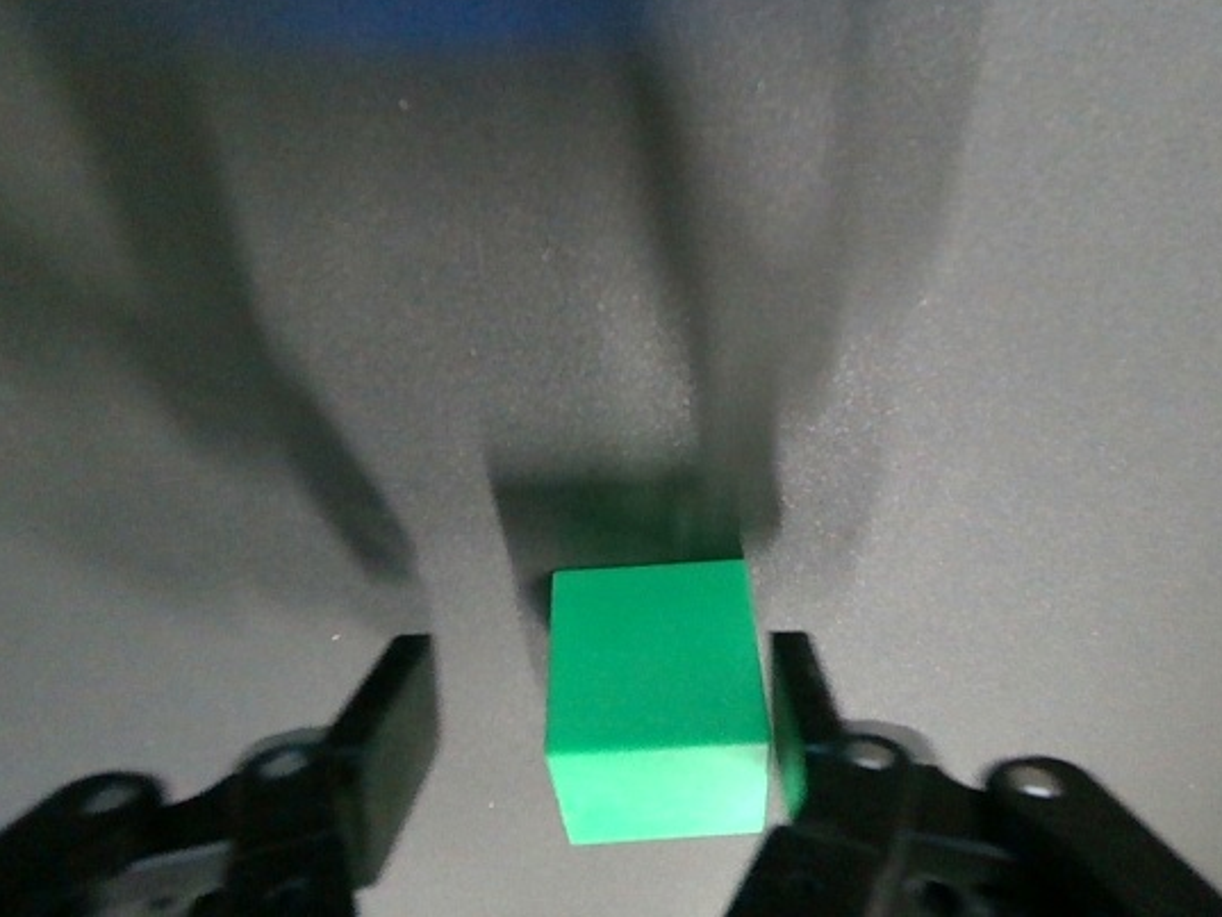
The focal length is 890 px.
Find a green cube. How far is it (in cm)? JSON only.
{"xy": [656, 695], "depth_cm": 14.0}
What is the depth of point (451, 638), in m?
0.17
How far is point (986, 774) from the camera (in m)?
0.11
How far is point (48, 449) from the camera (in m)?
0.13
